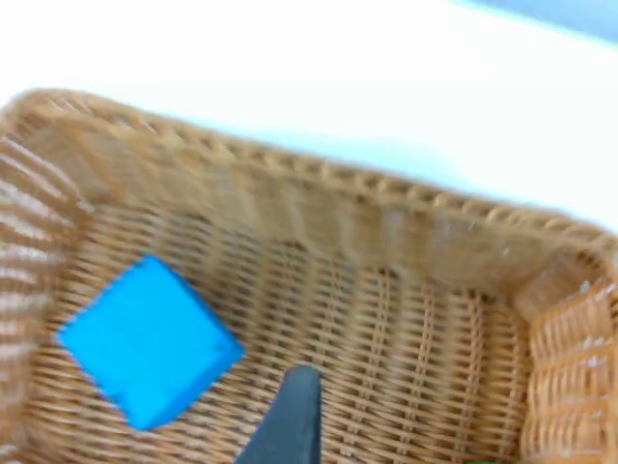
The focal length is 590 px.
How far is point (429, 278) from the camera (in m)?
0.30
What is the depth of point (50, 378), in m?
0.29
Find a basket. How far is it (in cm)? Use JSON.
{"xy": [454, 318], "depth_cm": 29.4}
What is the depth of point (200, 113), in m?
0.33
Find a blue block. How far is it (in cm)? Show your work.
Pixel: (149, 342)
Endpoints: (104, 292), (196, 396)
Apparent span = sqrt((196 - 104)^2 + (396 - 292)^2) = 139 px
Real span: about 5.8 cm
Depth = focal length * real span / apparent span = 590 * 5.8 / 139 = 24.6 cm
